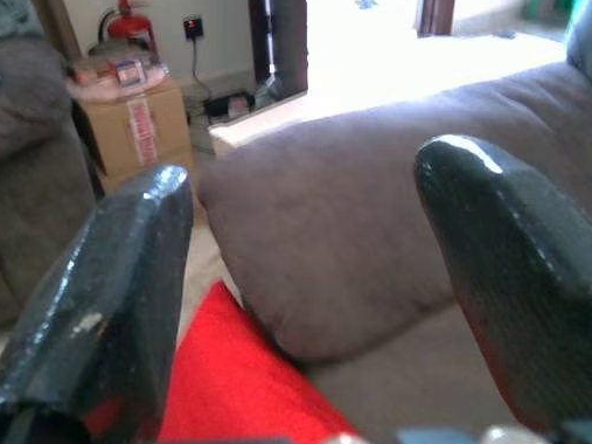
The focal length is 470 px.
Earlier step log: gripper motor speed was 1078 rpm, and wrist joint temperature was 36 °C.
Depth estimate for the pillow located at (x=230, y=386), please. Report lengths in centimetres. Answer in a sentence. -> The pillow located at (x=230, y=386) sits about 46.6 cm away.
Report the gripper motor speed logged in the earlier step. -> 1078 rpm
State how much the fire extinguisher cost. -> Can't tell from the photo.
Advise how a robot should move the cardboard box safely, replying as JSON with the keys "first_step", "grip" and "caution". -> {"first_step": "clear the items off the top", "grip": "support it from opposite sides or underneath", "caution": "keep it level and avoid crushing the sides"}
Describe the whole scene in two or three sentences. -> Two dark, glossy gripper fingers frame a view of a room with grey-brown cushioned seating and a bright red fabric item in front. In the background on the left, a taped cardboard box with things on top stands near a red fire extinguisher and a wall socket with a cable plugged in. Bright light comes in through an opening at the top.
